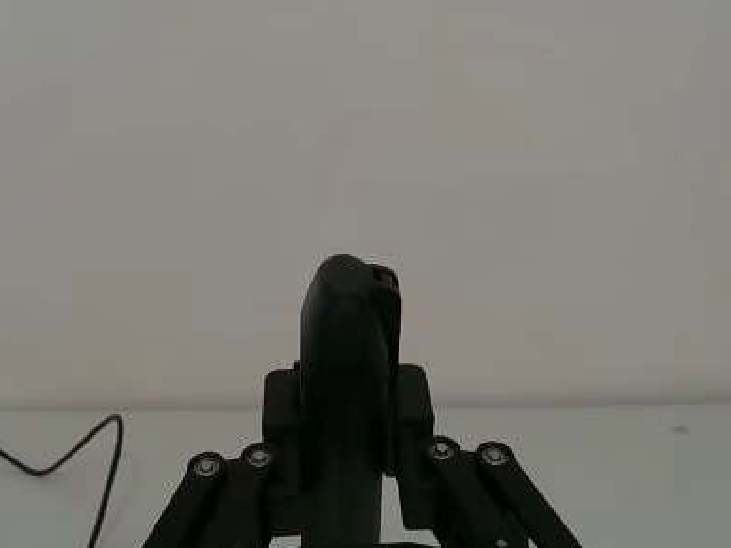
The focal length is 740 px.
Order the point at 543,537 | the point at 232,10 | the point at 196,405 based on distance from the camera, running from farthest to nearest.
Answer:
the point at 196,405
the point at 232,10
the point at 543,537

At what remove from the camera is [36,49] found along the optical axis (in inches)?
20.82

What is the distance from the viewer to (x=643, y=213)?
0.568 metres

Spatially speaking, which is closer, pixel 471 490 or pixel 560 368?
pixel 471 490

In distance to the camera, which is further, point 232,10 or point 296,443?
point 232,10

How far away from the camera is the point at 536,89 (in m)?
0.529

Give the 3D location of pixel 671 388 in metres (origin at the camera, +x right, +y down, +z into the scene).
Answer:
(0.253, 0.095, 0.635)

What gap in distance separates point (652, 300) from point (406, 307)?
0.194 metres

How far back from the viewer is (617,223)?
0.572 meters

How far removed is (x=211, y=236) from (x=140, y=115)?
0.365 ft

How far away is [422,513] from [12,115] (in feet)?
1.712

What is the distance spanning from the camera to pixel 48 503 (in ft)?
1.946

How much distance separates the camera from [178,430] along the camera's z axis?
65.8 centimetres

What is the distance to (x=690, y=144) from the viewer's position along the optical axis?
542mm

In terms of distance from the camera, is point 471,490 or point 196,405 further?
point 196,405

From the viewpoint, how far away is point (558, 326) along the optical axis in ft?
2.023

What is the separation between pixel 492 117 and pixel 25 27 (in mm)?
350

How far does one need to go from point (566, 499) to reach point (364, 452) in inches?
16.29

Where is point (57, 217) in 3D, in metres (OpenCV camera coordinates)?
(-0.255, -0.047, 0.596)

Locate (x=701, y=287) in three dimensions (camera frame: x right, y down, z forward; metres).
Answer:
(0.260, 0.010, 0.593)

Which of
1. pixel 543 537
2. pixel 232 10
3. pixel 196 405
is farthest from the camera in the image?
pixel 196 405

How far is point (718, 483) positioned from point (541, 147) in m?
0.263

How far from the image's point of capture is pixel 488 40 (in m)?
0.514
